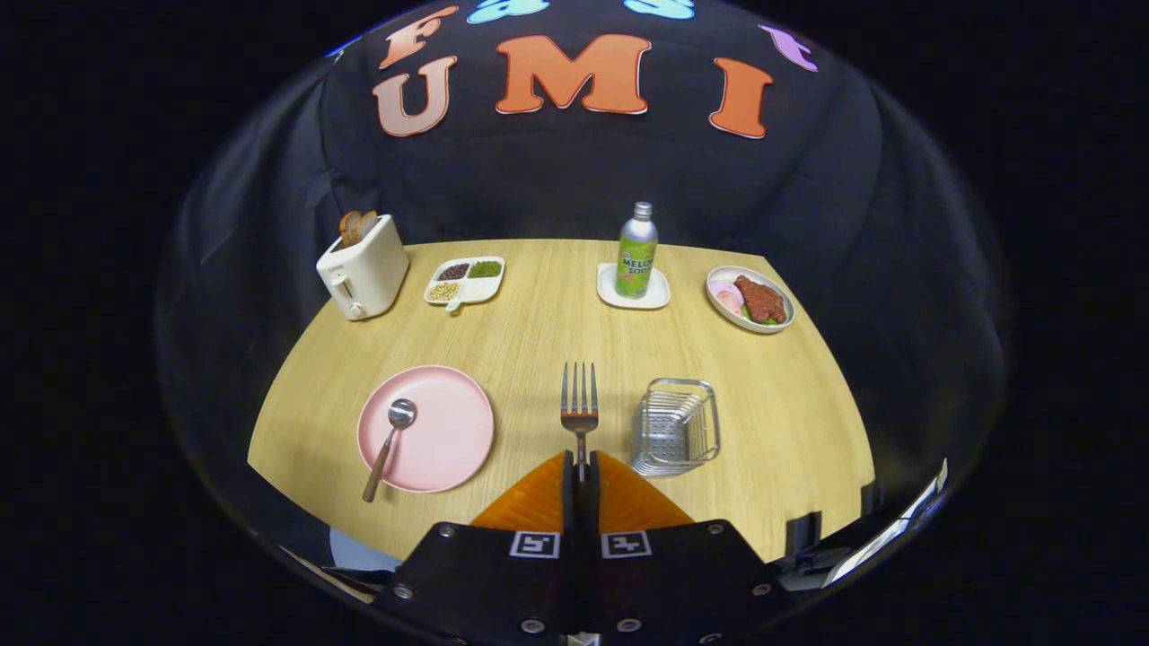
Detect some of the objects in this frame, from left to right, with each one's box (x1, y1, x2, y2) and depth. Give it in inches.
white toaster: [316, 214, 409, 320], 16.6 in
pink plate: [357, 365, 494, 493], 12.8 in
spoon with wooden handle: [363, 398, 417, 502], 13.2 in
white divided dish: [424, 257, 506, 311], 20.8 in
white divided dish: [597, 263, 671, 310], 20.8 in
green bottle: [615, 202, 658, 299], 16.6 in
metal wire basket: [630, 378, 720, 477], 13.4 in
brown meat: [733, 275, 786, 324], 18.7 in

